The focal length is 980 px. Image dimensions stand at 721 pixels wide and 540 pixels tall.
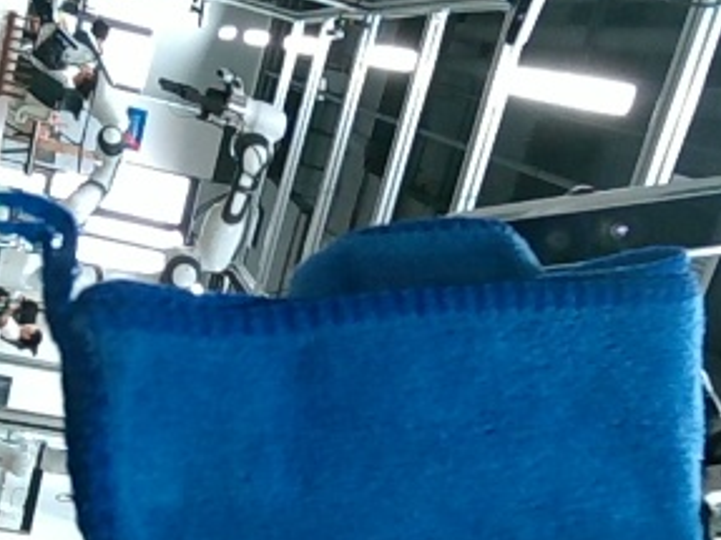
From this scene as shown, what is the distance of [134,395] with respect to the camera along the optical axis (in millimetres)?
140

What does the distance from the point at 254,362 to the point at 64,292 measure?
0.031 m

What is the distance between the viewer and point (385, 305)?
0.516 ft

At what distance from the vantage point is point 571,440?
0.545 feet

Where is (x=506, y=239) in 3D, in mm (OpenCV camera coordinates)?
(24, -5, 169)

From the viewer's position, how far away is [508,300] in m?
0.164

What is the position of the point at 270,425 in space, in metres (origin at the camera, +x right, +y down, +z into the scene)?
(-0.014, 0.024, 0.150)

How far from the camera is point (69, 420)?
0.455 ft

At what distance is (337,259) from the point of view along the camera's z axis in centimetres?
17.1

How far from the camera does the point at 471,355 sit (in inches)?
6.37

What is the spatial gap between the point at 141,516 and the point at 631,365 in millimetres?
86

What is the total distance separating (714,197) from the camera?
296mm

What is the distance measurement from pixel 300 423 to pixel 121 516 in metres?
0.031

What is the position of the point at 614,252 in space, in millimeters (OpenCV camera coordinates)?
(76, -5, 302)

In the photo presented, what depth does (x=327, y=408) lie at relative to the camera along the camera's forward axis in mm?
153
